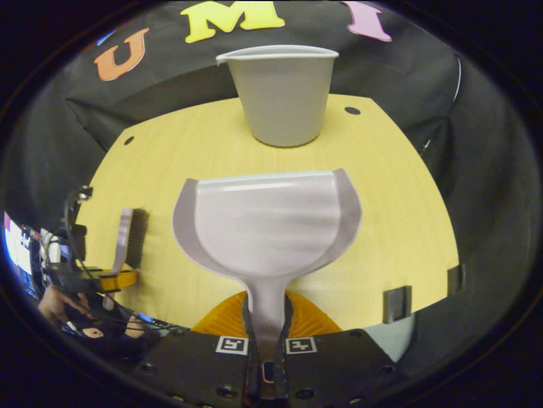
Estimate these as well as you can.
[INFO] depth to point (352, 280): 0.222 metres
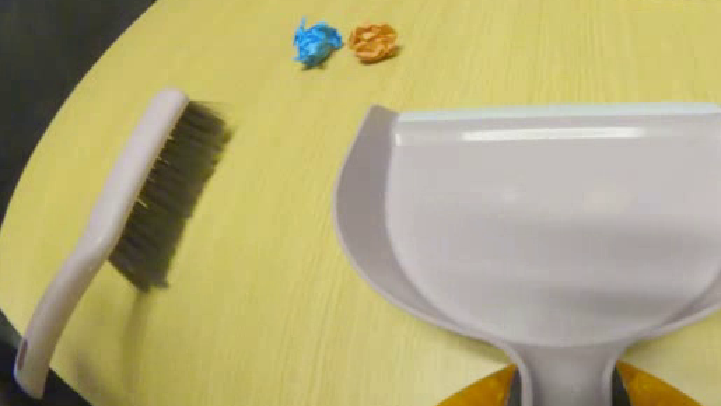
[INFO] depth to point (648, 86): 0.188 metres
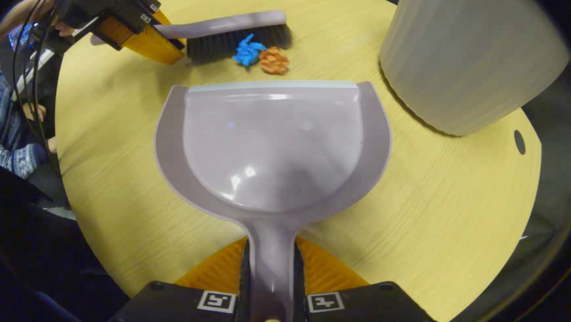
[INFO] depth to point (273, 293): 0.092 metres
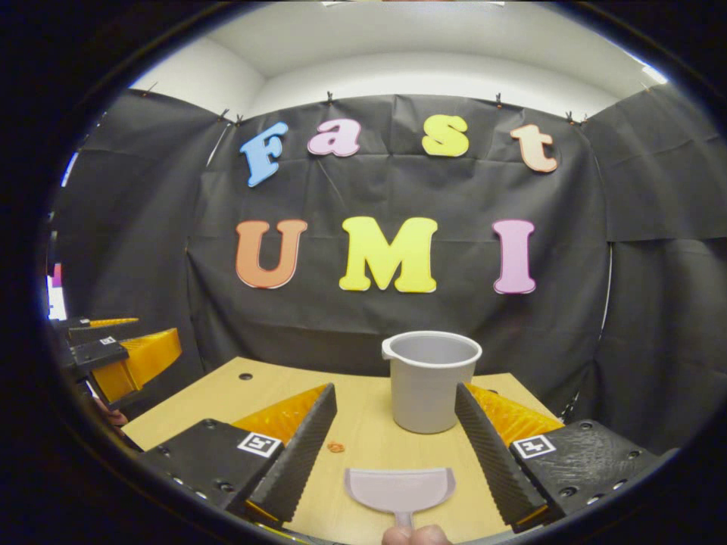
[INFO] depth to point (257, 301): 0.880 metres
